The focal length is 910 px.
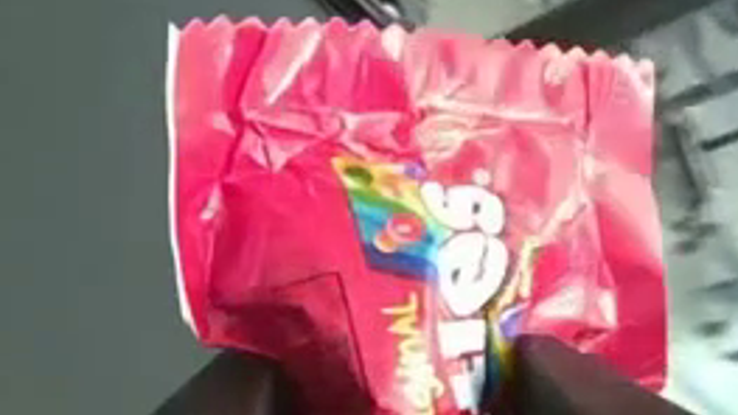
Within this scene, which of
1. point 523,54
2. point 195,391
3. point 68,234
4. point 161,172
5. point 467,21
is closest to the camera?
point 195,391

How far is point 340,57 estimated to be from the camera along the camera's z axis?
104mm

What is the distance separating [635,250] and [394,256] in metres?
0.03

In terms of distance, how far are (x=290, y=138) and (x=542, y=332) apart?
1.38 inches

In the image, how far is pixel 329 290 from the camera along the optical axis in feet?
0.30

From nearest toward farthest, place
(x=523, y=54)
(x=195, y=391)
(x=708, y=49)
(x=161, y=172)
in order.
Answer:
(x=195, y=391)
(x=523, y=54)
(x=161, y=172)
(x=708, y=49)

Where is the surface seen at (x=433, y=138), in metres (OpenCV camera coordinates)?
(0.007, -0.008, 0.102)

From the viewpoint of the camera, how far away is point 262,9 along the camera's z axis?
1.905 ft

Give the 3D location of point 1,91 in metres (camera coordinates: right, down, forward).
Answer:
(-0.165, -0.052, 0.398)

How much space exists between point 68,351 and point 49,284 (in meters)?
0.03

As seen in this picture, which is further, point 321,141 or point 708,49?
point 708,49

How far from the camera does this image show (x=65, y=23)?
17.38 inches

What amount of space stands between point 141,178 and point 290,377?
377mm

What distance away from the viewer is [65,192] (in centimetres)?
41.1

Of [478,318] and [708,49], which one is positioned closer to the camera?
[478,318]

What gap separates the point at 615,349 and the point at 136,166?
377 millimetres

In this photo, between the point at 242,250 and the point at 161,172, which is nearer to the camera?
the point at 242,250

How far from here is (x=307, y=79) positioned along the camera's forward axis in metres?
0.10

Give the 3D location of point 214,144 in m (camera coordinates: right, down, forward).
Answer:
(-0.017, -0.007, 0.101)

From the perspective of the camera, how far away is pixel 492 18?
3.08m

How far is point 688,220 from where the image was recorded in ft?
13.59

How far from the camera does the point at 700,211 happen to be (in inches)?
165.03

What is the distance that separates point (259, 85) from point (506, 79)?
0.03 metres
